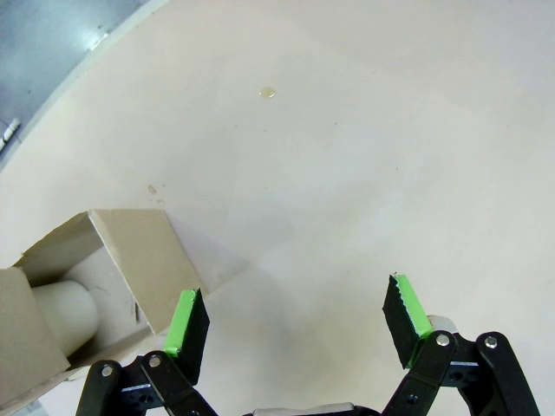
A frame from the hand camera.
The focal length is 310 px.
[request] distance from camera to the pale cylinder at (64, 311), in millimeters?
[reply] Approx. 212 millimeters
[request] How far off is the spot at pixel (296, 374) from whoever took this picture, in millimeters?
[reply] Approx. 233 millimeters
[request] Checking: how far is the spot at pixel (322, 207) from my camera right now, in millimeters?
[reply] Approx. 237 millimeters
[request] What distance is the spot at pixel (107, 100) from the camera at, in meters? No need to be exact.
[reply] Approx. 0.27 meters
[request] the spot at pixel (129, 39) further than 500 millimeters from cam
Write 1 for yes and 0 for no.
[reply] 0
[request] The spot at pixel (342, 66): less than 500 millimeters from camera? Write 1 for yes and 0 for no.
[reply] 1
